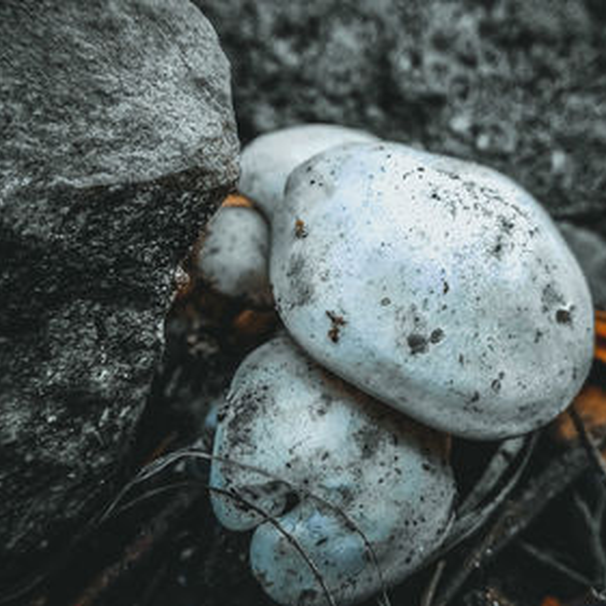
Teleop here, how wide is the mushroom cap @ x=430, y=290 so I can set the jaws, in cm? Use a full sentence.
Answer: A grasp on the mushroom cap @ x=430, y=290 requires a jaw opening of about 6.2 centimetres.
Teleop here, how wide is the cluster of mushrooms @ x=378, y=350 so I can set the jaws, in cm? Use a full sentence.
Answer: A grasp on the cluster of mushrooms @ x=378, y=350 requires a jaw opening of about 8.3 centimetres.
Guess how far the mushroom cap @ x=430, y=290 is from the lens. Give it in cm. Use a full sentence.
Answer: The camera sees the mushroom cap @ x=430, y=290 at a depth of 11.6 centimetres.
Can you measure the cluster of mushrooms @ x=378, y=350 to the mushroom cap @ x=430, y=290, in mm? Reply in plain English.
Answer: Straight-line distance, the cluster of mushrooms @ x=378, y=350 to the mushroom cap @ x=430, y=290: 14 millimetres.
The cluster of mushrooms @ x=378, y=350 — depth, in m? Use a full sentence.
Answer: In camera coordinates, the cluster of mushrooms @ x=378, y=350 has a depth of 0.114 metres.
